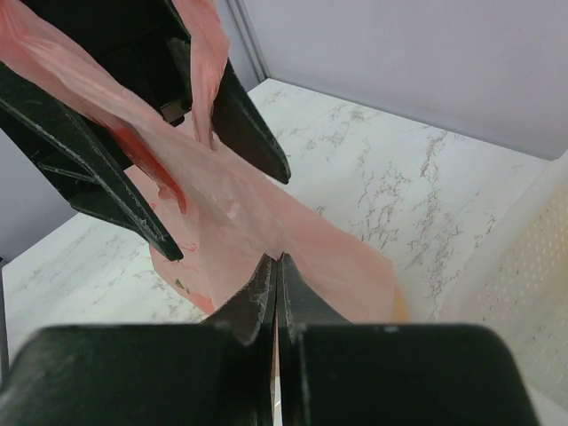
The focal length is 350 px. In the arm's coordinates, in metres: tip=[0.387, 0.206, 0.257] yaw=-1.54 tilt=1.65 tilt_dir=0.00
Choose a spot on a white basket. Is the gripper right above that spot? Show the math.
White basket: at (511, 287)
Going straight down, the gripper lands at: (357, 417)
Gap right in the image ≈ 0.149 m
Gap up in the image ≈ 0.067 m
Image right, in the arm's axes = (cos(yaw), sin(yaw)) = (cos(-1.54), sin(-1.54)) = (0.031, -1.000)
Image up, in the arm's axes = (-sin(yaw), cos(yaw)) = (1.000, 0.031)
Move = gap right * image right + gap up * image up = 0.149 * (0.031, -1.000) + 0.067 * (1.000, 0.031) = (0.072, -0.147) m
Goal = tip + move = (0.387, 0.206) + (0.072, -0.147) = (0.459, 0.059) m
Distance to move = sqrt(0.072^2 + (-0.147)^2) = 0.164 m
Lined up (within 0.02 m)? 0.164 >= 0.02, so no
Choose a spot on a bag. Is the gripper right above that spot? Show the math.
Bag: at (225, 215)
Going straight down, the gripper lands at: (357, 417)
Gap right in the image ≈ -0.016 m
Gap up in the image ≈ 0.011 m
Image right, in the arm's axes = (cos(yaw), sin(yaw)) = (cos(-1.54), sin(-1.54)) = (0.031, -1.000)
Image up, in the arm's axes = (-sin(yaw), cos(yaw)) = (1.000, 0.031)
Move = gap right * image right + gap up * image up = -0.016 * (0.031, -1.000) + 0.011 * (1.000, 0.031) = (0.011, 0.016) m
Goal = tip + move = (0.387, 0.206) + (0.011, 0.016) = (0.398, 0.222) m
Distance to move = sqrt(0.011^2 + 0.016^2) = 0.019 m
Lined up (within 0.02 m)? 0.019 < 0.02, so yes
